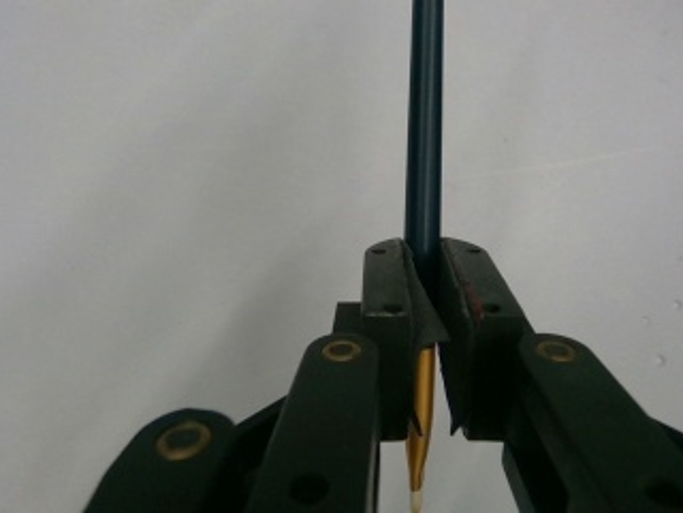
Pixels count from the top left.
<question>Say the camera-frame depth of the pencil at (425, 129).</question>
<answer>The z-distance from the camera to the pencil at (425, 129) is 8.7 cm.</answer>
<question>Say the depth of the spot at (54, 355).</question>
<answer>The z-distance from the camera to the spot at (54, 355) is 16.2 cm.</answer>
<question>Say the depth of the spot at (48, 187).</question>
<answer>The z-distance from the camera to the spot at (48, 187) is 17.1 cm.</answer>
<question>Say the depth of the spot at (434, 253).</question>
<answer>The z-distance from the camera to the spot at (434, 253) is 8.9 cm.</answer>
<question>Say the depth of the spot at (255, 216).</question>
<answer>The z-distance from the camera to the spot at (255, 216) is 17.1 cm.</answer>
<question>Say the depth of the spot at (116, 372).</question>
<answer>The z-distance from the camera to the spot at (116, 372) is 16.2 cm.</answer>
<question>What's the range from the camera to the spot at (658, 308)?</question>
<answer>The z-distance from the camera to the spot at (658, 308) is 16.8 cm.</answer>
